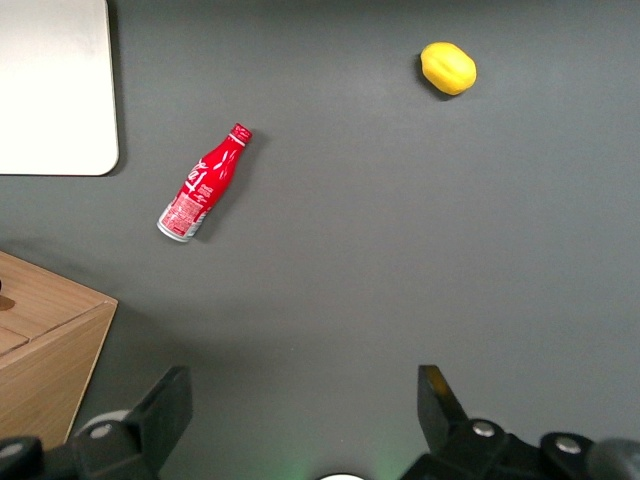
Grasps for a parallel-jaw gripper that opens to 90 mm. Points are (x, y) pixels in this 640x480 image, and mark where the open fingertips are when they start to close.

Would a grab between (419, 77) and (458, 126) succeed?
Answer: No

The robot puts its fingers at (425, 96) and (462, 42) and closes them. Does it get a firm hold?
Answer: Yes

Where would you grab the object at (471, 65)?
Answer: [[423, 93], [467, 49]]

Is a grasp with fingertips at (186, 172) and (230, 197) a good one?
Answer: Yes

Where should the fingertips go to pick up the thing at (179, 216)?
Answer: [[188, 168], [228, 197]]

